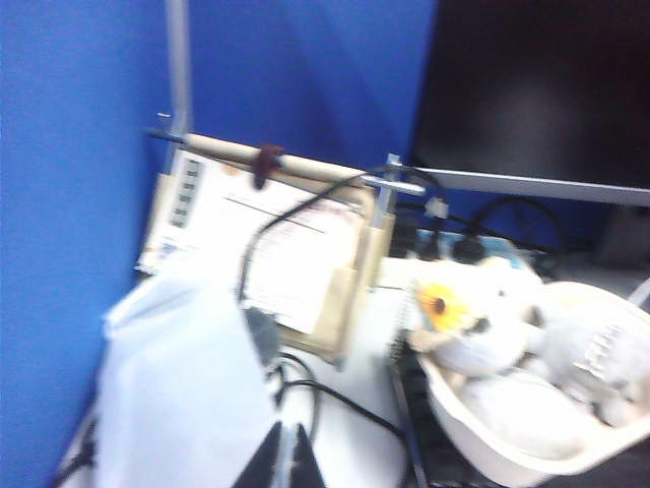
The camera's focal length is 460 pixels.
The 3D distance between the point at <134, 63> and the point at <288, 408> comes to thirty centimetres.
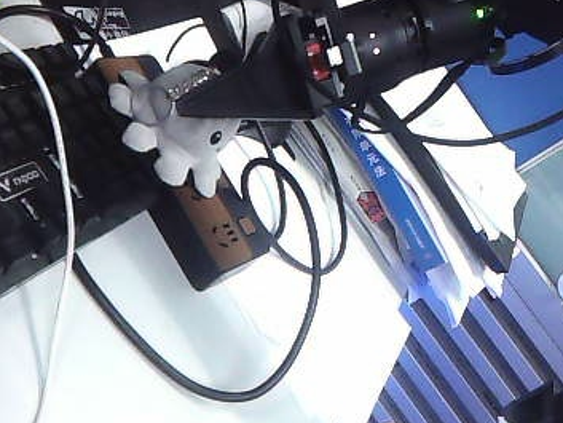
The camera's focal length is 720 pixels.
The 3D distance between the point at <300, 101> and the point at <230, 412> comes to twenty-two centimetres.
